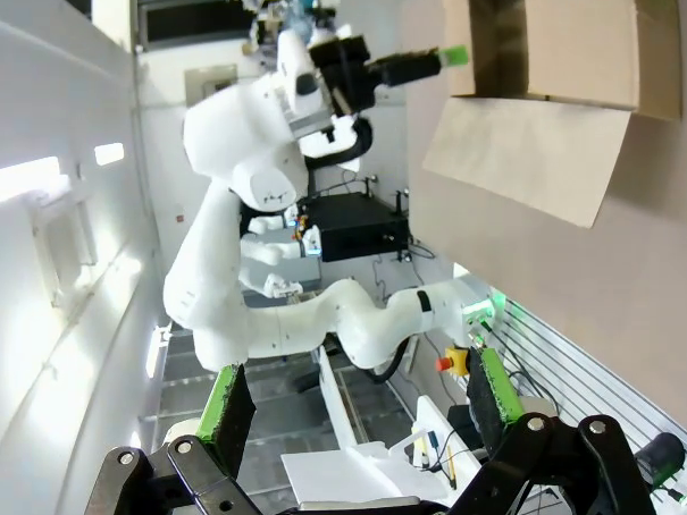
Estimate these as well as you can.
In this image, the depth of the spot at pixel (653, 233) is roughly 0.39m.
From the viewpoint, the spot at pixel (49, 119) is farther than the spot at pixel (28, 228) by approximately 0.37m.
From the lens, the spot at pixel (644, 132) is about 0.38m away.
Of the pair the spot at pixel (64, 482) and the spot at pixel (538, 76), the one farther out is the spot at pixel (64, 482).
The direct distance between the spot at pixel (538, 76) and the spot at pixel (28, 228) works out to 2.98m.
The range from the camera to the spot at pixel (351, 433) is 2.51m.
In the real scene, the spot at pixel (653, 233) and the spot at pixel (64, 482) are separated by 3.06m, point to point.
